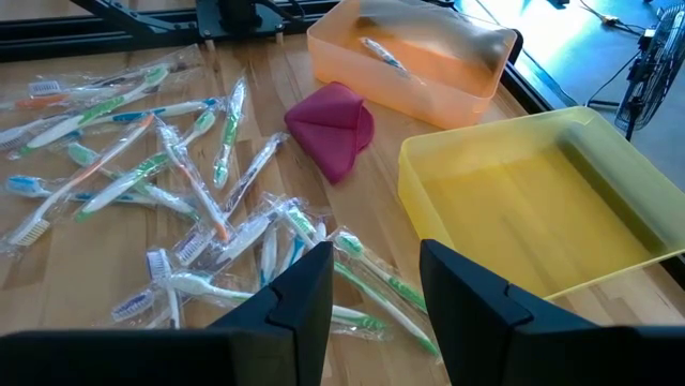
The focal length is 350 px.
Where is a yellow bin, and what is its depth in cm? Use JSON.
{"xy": [533, 191], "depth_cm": 40.3}
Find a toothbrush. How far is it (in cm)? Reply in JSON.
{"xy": [34, 225], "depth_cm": 32.1}
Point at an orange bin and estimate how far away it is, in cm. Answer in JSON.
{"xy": [451, 47], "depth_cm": 55.4}
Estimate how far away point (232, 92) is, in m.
0.463
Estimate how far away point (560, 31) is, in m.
2.469
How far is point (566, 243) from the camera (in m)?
0.362
